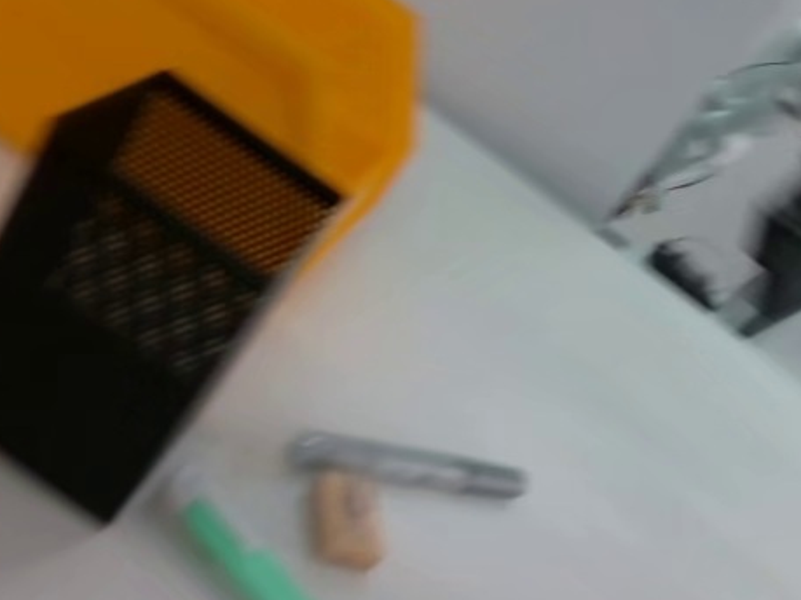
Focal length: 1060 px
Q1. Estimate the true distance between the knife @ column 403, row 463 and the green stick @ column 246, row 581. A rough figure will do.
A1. 98mm

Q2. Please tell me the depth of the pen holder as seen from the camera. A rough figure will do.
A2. 291mm

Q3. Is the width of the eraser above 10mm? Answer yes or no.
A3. yes

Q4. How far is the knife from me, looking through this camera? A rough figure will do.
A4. 416mm

